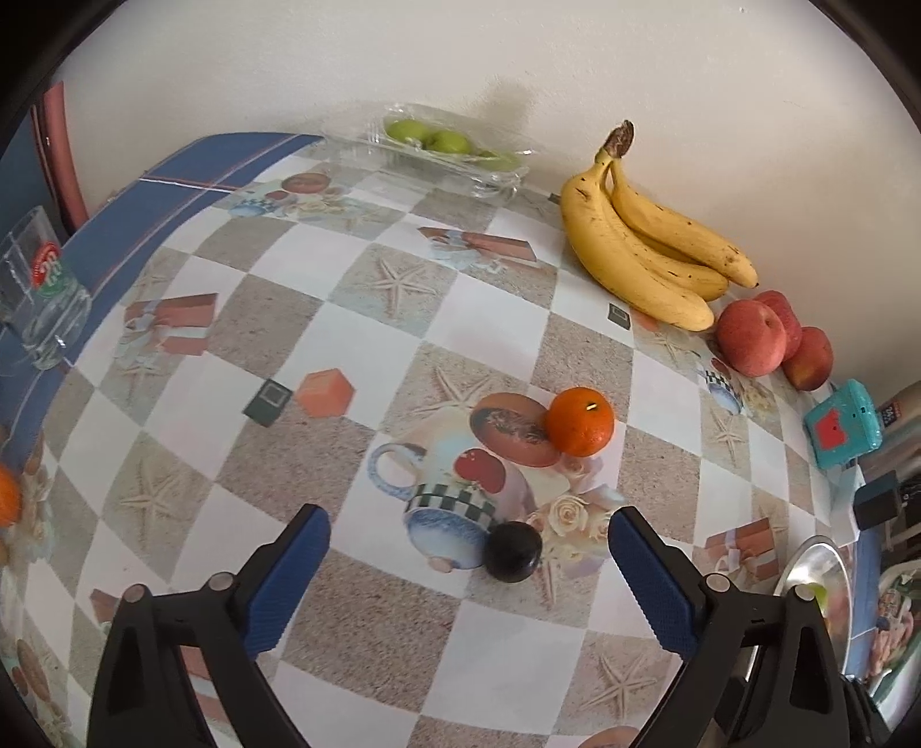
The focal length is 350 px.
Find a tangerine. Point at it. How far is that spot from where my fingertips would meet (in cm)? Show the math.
Where the fingertips would meet: at (465, 497), depth: about 13.1 cm
Tangerine: at (580, 419), depth: about 16.3 cm
Ahead = object depth - fingertip depth = 16.3 - 13.1 = 3.2 cm
Right of the fingertips: about 5.5 cm
Down from the fingertips: about -2.8 cm
Total distance = sqrt(ahead^2 + right^2 + down^2) = sqrt(3.2^2 + 5.5^2 + (-2.8)^2) = 7.0 cm
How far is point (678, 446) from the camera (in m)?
0.200
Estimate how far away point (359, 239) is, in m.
0.223
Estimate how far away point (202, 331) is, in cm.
17.0
